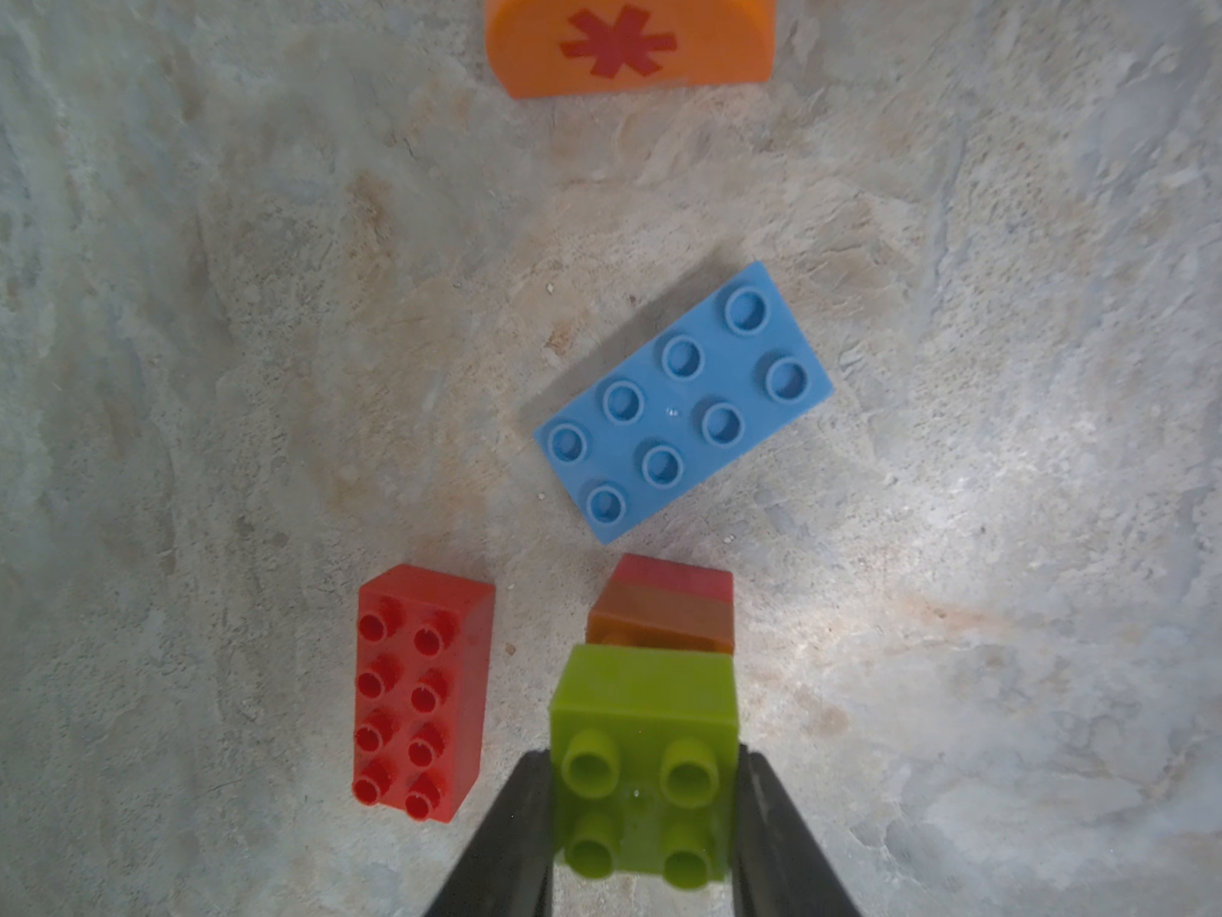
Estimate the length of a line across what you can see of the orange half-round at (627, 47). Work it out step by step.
True size ~ 5.8 cm
Edges: (487, 47), (775, 47)
Size in the image = 775 - 487 = 288 px
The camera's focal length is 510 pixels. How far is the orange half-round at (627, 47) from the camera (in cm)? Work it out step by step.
Depth = focal length * true size / size in the image = 510 * 5.8 / 288 = 10.3 cm
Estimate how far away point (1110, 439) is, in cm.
11.7
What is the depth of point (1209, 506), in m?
0.117
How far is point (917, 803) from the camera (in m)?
0.141
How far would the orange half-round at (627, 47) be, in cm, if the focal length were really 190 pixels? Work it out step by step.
Depth = focal length * true size / size in the image = 190 * 5.8 / 288 = 3.8 cm
